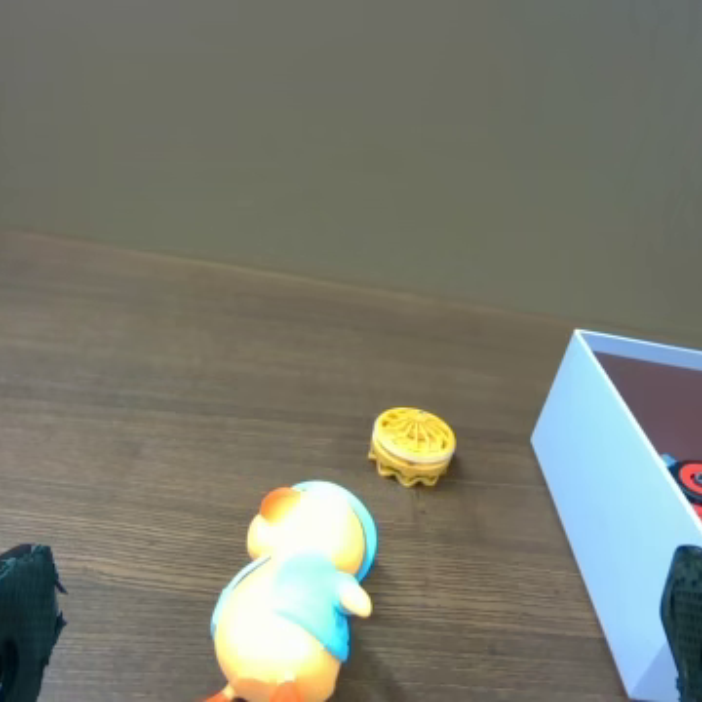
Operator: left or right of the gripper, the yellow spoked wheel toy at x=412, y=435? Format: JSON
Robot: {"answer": "right"}
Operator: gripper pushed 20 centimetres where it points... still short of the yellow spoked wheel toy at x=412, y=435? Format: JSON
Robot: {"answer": true}
